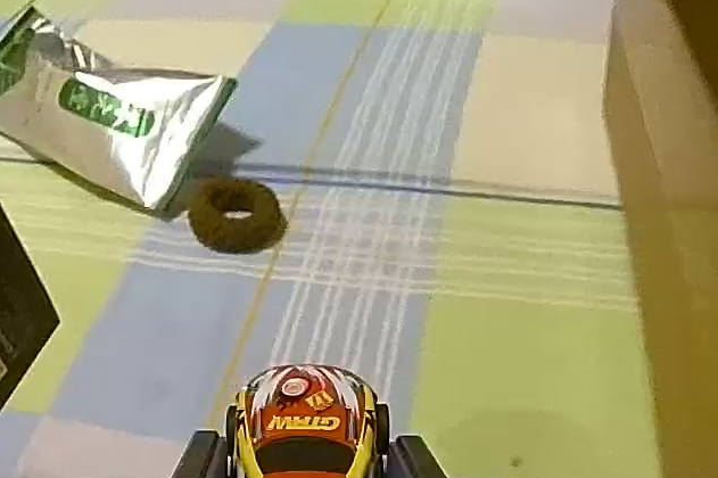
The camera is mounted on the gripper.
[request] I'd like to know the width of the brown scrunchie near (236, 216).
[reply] 46 mm
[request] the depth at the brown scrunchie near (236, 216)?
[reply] Estimated at 426 mm.
